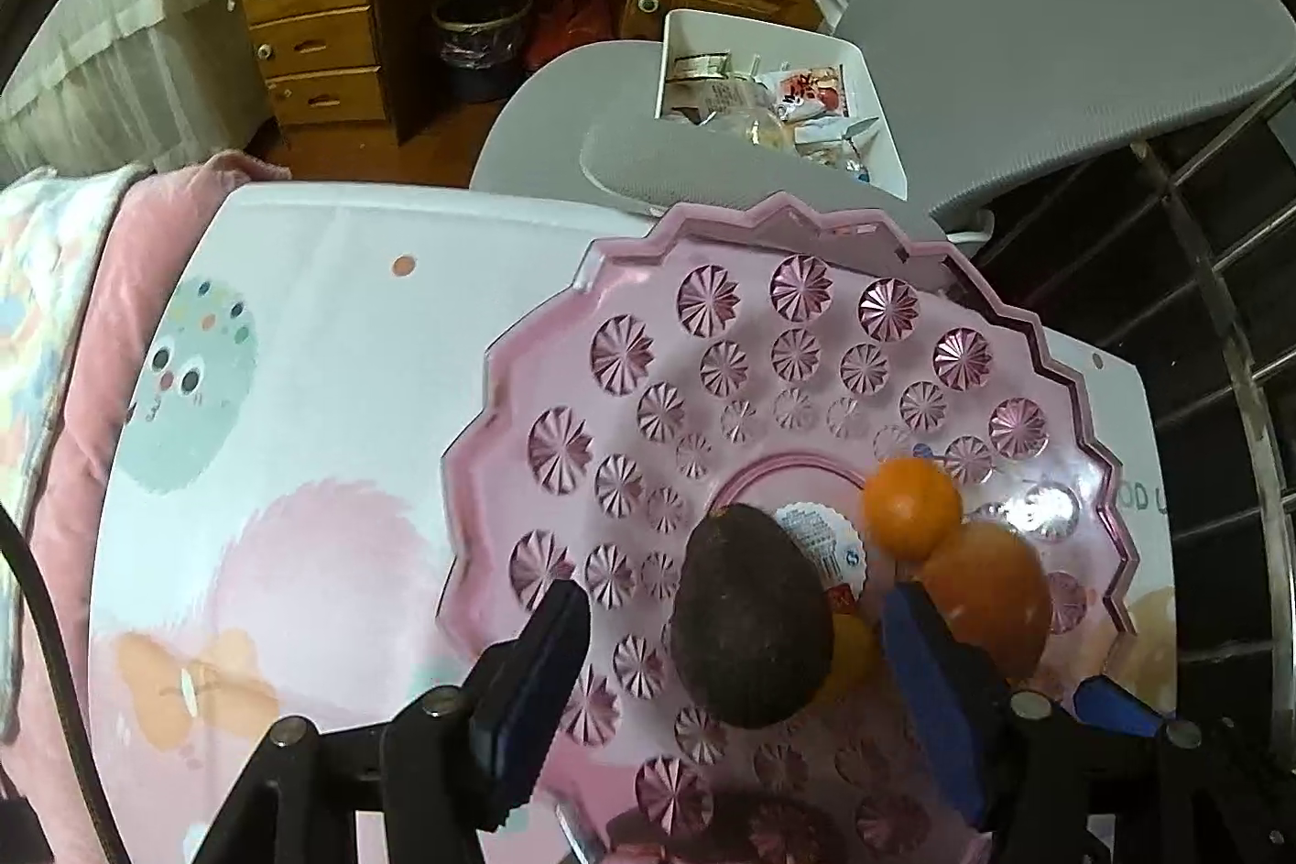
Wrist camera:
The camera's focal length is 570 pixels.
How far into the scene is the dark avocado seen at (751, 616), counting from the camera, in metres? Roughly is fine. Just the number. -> 0.17
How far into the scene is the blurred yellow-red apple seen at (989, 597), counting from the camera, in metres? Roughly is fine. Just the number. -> 0.18
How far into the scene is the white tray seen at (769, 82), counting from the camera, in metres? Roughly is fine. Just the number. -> 0.59
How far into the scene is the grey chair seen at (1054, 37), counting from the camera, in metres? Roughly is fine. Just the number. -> 0.30
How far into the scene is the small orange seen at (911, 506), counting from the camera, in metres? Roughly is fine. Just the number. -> 0.22
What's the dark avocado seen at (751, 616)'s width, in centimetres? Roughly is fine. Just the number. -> 6
